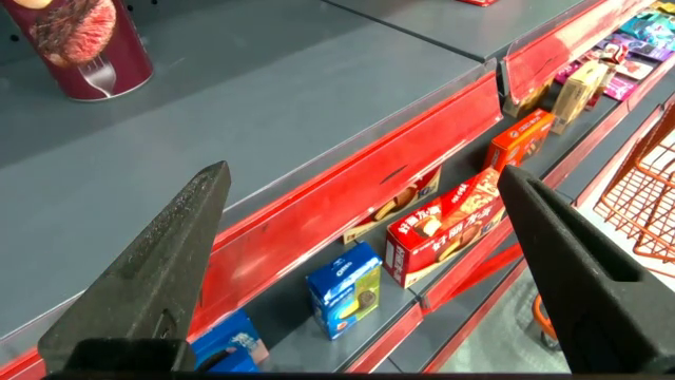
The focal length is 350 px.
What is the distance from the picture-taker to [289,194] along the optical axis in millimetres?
190

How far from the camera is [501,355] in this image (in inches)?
39.59

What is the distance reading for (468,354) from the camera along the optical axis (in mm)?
1008

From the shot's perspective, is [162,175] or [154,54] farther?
[154,54]

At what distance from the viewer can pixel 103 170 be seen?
206 millimetres

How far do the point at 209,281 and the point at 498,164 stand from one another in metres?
0.698

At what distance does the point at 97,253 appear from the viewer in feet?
0.542

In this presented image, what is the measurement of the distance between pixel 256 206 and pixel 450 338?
921 millimetres

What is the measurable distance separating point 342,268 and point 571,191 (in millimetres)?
1059

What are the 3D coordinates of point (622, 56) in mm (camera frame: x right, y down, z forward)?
(701, -343, 845)

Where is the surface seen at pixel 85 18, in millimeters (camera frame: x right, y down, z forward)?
(-159, -113, 220)

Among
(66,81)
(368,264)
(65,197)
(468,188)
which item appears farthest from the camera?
(468,188)

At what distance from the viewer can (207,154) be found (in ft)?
0.686

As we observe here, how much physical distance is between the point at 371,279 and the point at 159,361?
459 millimetres

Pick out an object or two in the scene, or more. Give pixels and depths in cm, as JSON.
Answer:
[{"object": "dark red tub", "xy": [85, 48], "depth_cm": 22.8}, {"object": "blue box", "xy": [346, 287], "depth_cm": 47.5}]

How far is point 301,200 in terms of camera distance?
190 mm

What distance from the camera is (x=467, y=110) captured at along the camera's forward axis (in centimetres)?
25.5

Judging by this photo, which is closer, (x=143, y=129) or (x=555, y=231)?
(x=555, y=231)
